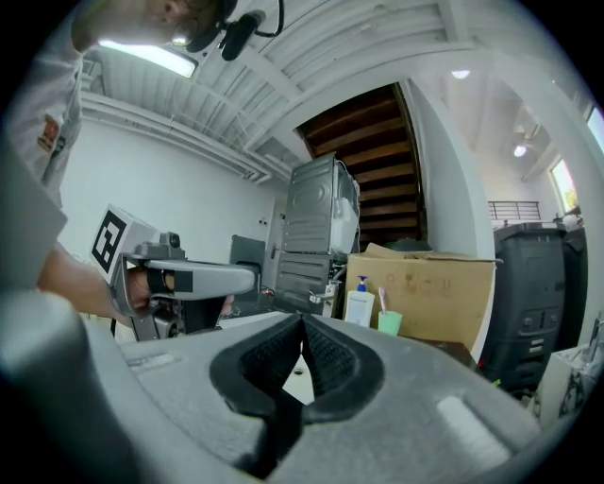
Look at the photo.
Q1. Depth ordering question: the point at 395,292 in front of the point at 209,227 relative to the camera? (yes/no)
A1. yes

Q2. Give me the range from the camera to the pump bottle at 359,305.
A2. Somewhere near 0.44 metres.

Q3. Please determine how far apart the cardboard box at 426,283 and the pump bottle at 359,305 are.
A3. ~0.23 metres

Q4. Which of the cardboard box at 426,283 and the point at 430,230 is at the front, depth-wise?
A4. That's the cardboard box at 426,283.

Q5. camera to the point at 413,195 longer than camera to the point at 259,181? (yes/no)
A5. no

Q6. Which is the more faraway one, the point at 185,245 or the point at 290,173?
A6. The point at 290,173 is the more distant one.

